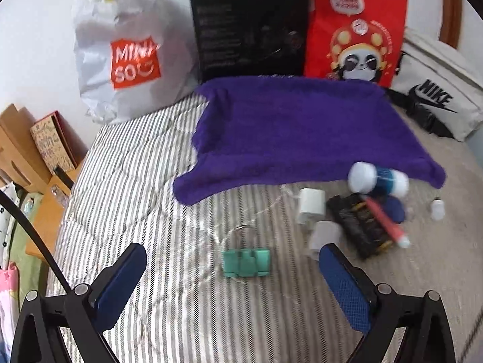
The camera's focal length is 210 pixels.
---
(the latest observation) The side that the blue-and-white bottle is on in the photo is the right.
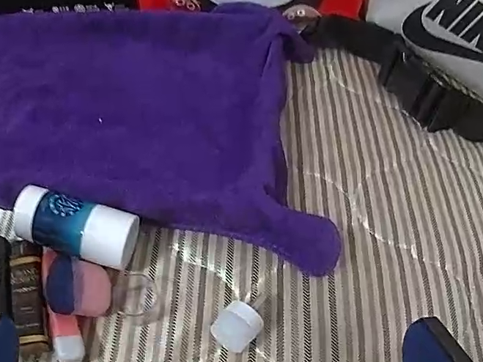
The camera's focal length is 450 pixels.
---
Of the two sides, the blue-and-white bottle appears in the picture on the left.
